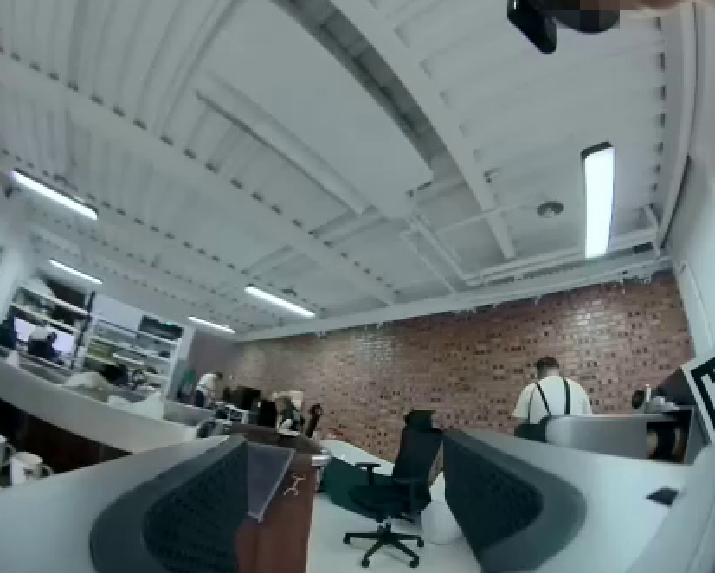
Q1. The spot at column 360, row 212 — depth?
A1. about 200.3 cm

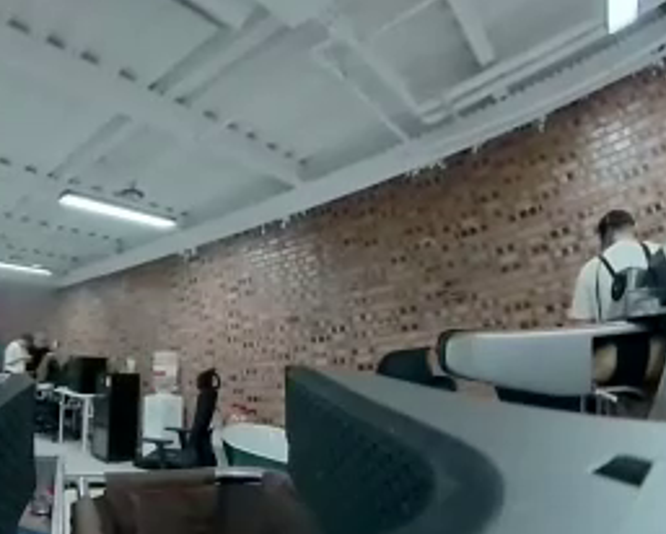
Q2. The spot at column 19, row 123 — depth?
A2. about 207.4 cm

